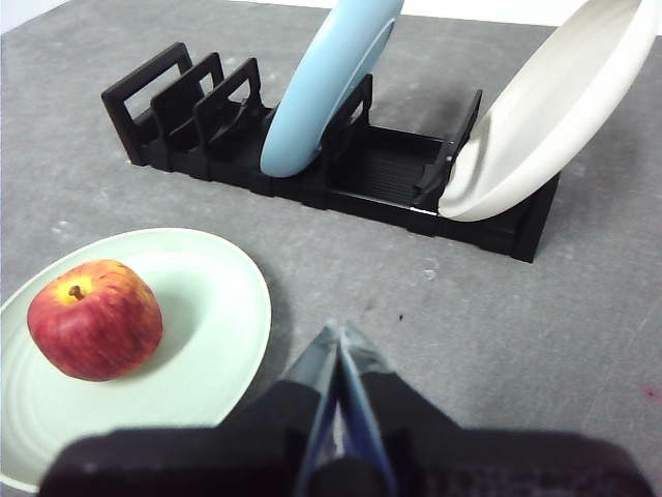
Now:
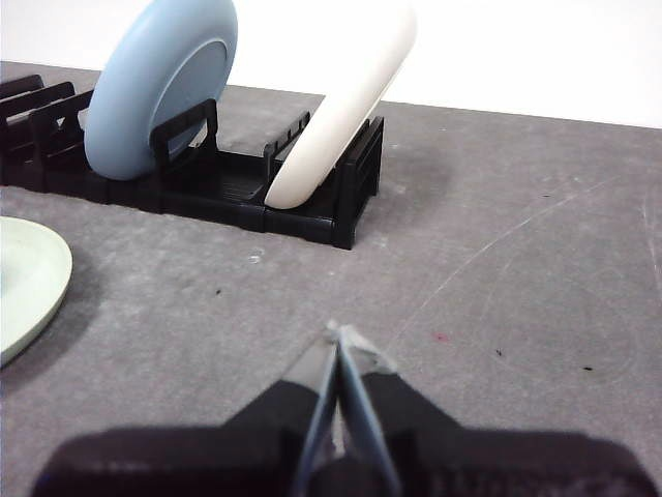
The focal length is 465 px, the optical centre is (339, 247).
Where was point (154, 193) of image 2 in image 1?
[319, 191]
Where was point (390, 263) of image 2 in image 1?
[581, 284]
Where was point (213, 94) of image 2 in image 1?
[370, 69]
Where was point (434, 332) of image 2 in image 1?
[643, 386]
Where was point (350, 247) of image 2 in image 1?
[531, 260]
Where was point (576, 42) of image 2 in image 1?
out of view
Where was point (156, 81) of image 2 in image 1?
[335, 93]
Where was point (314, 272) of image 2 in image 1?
[497, 295]
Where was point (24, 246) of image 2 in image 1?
[215, 263]
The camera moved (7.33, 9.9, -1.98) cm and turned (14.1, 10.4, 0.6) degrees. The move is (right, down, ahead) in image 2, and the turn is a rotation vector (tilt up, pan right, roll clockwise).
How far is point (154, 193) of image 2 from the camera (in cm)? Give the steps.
Same point in image 1: (319, 191)
Lens distortion: small
With the camera's turn undone = (319, 191) rotated by (-14.1, -10.4, -0.6) degrees = (232, 307)
Shift in y = 307 - 193 = 114 px
Pixels from centre = 307 - 247 = 60 px
Depth = (focal length * move down - pixels from centre * move ahead) / shift = (465 * 9.9 - 60 * (-1.98)) / 114 = (4603.5 - (-118.8)) / 114 = 4722.3 / 114 = 41.4 cm
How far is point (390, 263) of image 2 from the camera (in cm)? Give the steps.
Same point in image 1: (581, 284)
Lens distortion: small
With the camera's turn undone = (581, 284) rotated by (-14.1, -10.4, -0.6) degrees = (491, 395)
Shift in y = 395 - 263 = 132 px
Pixels from centre = 395 - 247 = 148 px
Depth = (focal length * move down - pixels from centre * move ahead) / shift = (465 * 9.9 - 148 * (-1.98)) / 132 = (4603.5 - (-293.04)) / 132 = 4896.54 / 132 = 37.1 cm
